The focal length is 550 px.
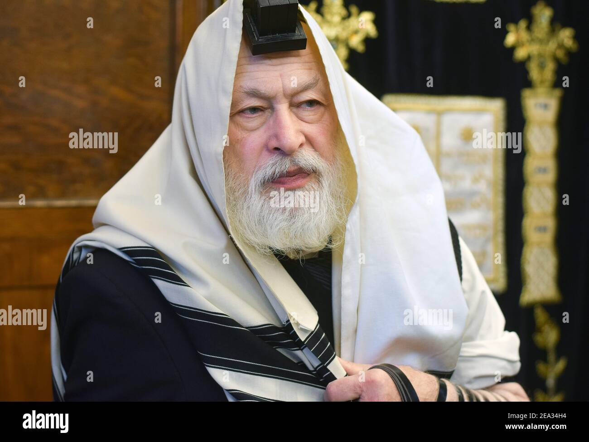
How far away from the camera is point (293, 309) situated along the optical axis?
5.46 ft

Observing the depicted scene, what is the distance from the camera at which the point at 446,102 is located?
132 inches

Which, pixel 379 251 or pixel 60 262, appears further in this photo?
pixel 60 262

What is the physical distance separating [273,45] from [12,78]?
1.58 m

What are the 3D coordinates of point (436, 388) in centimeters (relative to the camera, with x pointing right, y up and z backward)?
(45, -53, -172)

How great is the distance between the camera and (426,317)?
1794mm

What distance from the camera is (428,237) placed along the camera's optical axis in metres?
1.90

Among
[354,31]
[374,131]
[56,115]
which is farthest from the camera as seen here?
[354,31]

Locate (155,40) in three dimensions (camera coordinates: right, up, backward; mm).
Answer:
(-716, 932, -2832)

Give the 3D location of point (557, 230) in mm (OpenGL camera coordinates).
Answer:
(1708, -62, -3561)

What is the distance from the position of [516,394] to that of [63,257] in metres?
2.18

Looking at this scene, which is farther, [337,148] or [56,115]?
[56,115]

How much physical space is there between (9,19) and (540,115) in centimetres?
305

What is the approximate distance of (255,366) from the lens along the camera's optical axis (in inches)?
63.1

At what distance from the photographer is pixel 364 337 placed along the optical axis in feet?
5.78

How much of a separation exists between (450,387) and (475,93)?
218cm

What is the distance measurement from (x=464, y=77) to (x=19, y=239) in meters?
2.66

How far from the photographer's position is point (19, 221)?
8.89 ft

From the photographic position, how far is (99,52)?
8.97ft

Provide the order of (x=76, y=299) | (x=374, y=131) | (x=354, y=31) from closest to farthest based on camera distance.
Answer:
1. (x=76, y=299)
2. (x=374, y=131)
3. (x=354, y=31)

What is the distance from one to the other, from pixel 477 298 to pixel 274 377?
0.88 m

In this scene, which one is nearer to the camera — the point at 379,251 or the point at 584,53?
the point at 379,251

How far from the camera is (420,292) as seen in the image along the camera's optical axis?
1.84 meters
